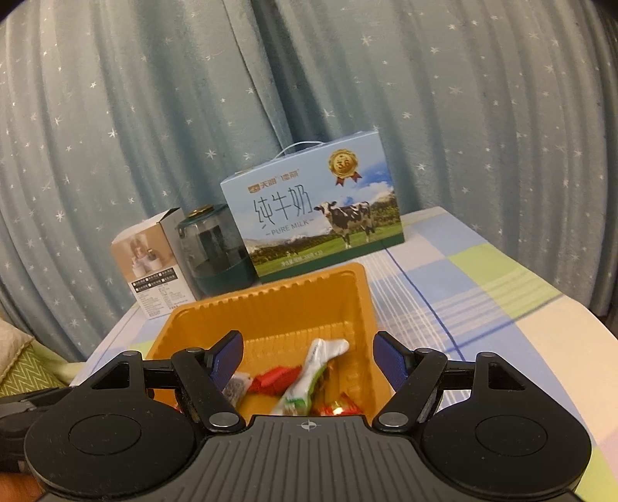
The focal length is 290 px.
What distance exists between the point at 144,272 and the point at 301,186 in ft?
1.14

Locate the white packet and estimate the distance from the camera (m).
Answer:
(313, 370), 0.271 m

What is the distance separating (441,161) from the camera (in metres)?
0.63

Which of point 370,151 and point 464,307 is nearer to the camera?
point 464,307

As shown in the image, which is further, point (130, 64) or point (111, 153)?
point (111, 153)

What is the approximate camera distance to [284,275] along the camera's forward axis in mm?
521

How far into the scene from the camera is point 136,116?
1.830 feet

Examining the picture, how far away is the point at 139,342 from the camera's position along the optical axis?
0.47m

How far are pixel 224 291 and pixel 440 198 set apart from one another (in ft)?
1.82

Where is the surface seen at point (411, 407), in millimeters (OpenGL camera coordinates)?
(25, -34, -61)

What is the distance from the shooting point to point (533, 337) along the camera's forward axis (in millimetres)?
228

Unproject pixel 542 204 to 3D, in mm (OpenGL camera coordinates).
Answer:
(783, 210, -716)

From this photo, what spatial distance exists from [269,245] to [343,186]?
16.1 centimetres

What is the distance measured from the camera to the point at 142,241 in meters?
0.48

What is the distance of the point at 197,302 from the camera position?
382 millimetres

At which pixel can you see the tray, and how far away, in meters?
(270, 309), 0.362 meters

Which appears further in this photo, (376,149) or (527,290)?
(376,149)

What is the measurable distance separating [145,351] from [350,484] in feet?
1.70

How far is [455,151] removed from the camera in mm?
615
